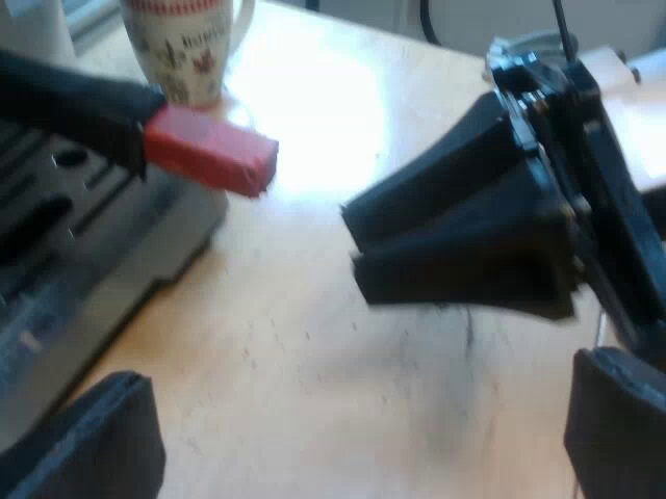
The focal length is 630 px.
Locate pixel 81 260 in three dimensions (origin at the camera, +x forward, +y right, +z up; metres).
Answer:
(0.319, -0.131, 0.003)

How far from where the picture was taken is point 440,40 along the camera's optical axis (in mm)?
1291

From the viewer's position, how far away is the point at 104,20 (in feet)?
1.905

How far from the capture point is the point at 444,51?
0.607 meters

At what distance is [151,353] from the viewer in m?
0.348

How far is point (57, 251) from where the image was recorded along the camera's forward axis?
320 mm

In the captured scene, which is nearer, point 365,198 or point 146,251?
point 365,198

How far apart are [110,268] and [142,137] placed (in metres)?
0.113

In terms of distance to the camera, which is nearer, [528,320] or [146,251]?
[146,251]

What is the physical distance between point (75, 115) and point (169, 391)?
156mm

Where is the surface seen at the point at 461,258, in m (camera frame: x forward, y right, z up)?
(0.204, 0.039, 0.002)

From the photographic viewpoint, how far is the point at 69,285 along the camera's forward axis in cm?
30.9

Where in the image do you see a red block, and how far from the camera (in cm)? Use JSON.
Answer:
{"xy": [209, 155], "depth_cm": 22.7}

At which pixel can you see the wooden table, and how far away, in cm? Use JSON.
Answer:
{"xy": [312, 343], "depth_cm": 36.1}

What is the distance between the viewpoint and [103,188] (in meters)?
0.353

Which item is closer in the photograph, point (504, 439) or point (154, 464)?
point (154, 464)

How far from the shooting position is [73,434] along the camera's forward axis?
0.093 meters

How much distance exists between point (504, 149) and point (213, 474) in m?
0.201

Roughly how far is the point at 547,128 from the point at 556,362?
196mm
